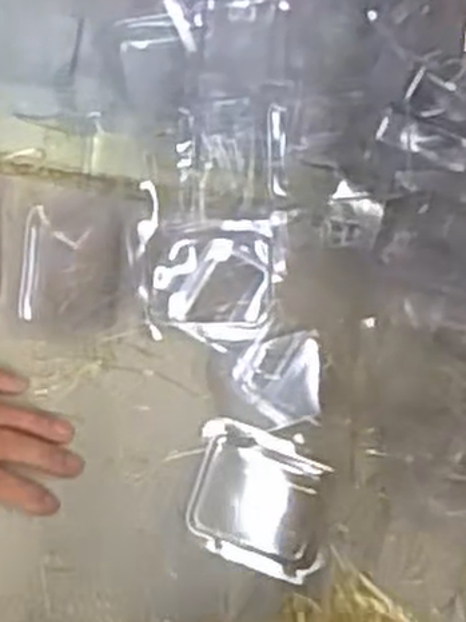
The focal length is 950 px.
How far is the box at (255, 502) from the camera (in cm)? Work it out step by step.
Opposite edges: (277, 435), (248, 568)
Real span ≈ 8.0 cm
Span in pixels = √((277 - 248)² + (568 - 435)²) = 136 px
Depth = focal length × real span / span in pixels = 950 × 8.0 / 136 = 55.9 cm
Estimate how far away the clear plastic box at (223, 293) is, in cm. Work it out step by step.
Opposite edges: (147, 278), (280, 278)
Real span ≈ 8.1 cm
Span in pixels = 280 - 147 = 133 px
Depth = focal length × real span / span in pixels = 950 × 8.1 / 133 = 57.9 cm
